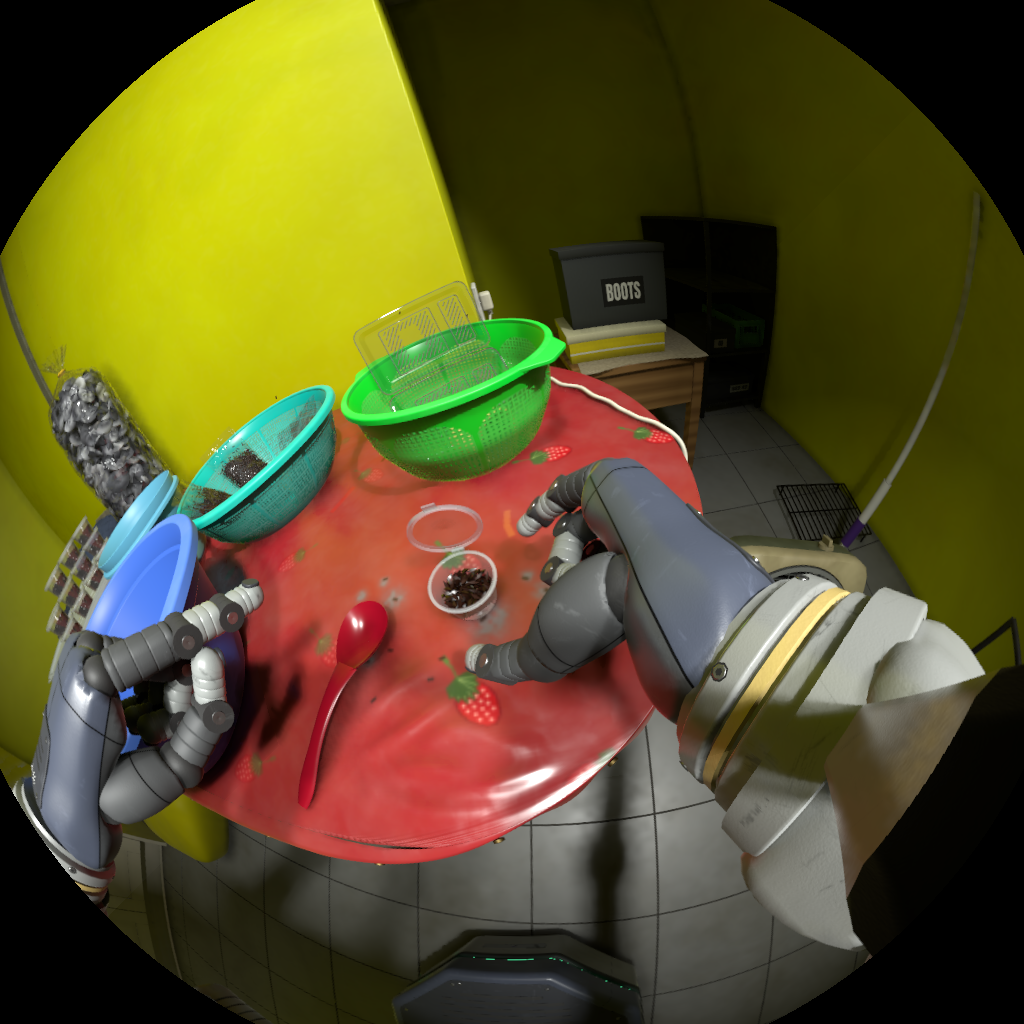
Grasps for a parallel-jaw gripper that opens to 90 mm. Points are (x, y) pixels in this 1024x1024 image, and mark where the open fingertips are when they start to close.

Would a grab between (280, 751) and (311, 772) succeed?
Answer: No

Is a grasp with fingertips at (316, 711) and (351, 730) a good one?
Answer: Yes

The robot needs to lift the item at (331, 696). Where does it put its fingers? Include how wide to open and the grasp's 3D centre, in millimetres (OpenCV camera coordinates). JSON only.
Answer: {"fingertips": [[325, 677], [371, 701]], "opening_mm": 51, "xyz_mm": [-124, 133, 215]}

